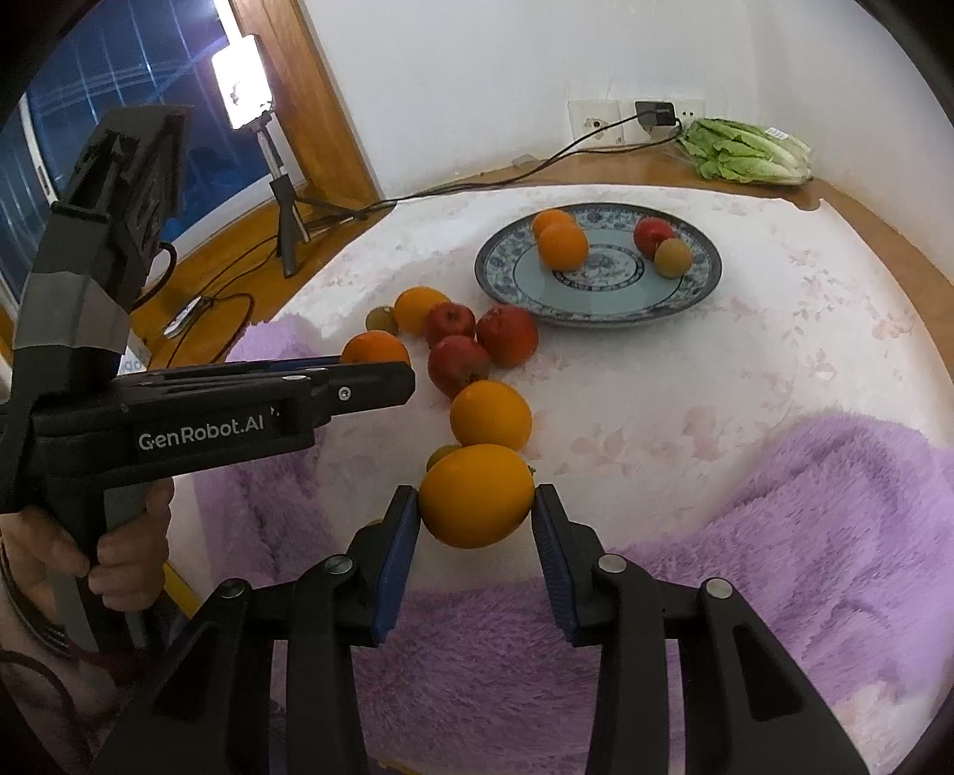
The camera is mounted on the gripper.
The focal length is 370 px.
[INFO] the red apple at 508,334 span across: 0.03 metres
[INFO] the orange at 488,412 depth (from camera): 0.15 metres
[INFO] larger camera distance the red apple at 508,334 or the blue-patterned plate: the blue-patterned plate
